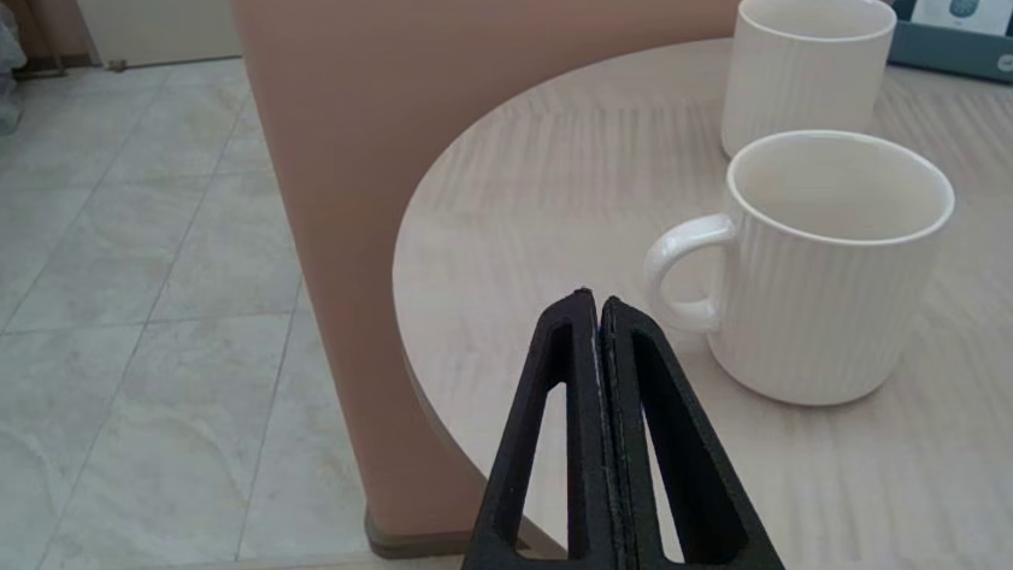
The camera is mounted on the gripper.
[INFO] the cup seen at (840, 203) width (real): 0.091 m
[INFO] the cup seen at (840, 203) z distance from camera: 0.358 m
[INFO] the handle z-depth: 0.322 m
